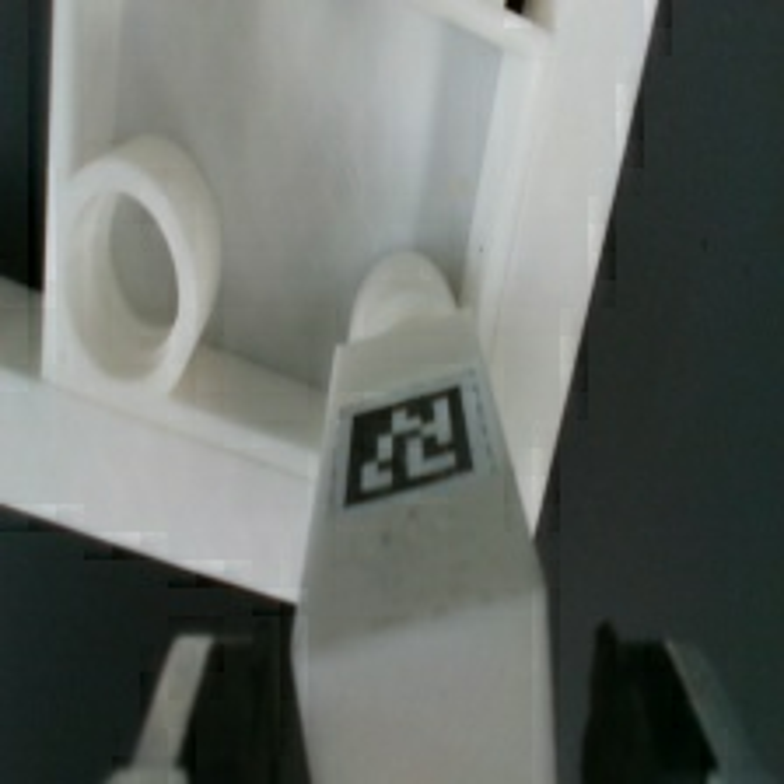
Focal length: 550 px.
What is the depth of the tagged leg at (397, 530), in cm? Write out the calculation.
Physical size: about 3.0 cm
Opposite edges: (313, 530), (526, 530)
Apparent size = 526 - 313 = 213 px
Depth = focal length * physical size / apparent size = 550 * 3.0 / 213 = 7.7 cm
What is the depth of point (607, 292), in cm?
16.2
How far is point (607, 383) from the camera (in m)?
0.17
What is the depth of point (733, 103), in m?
0.15
